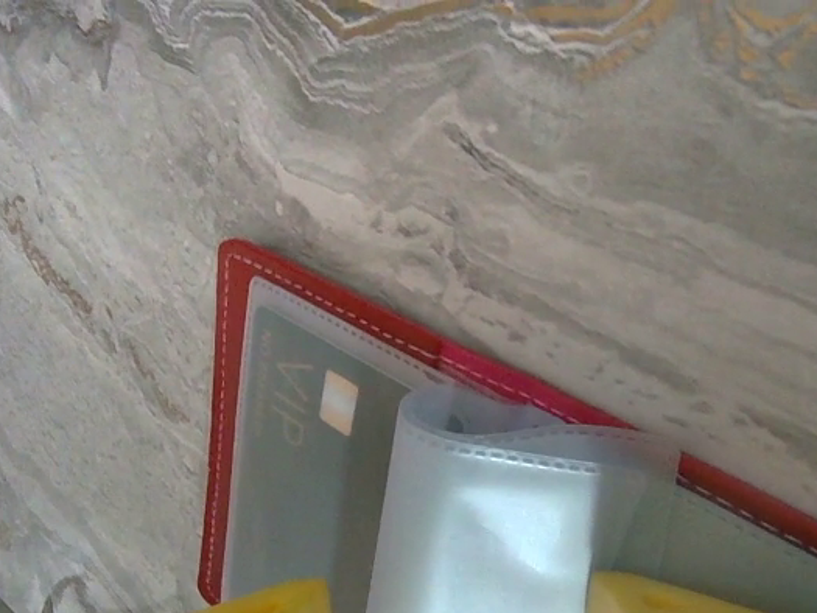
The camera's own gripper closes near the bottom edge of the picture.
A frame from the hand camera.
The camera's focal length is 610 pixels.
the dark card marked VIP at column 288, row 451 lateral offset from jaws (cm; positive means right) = -4
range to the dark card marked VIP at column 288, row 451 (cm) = 14
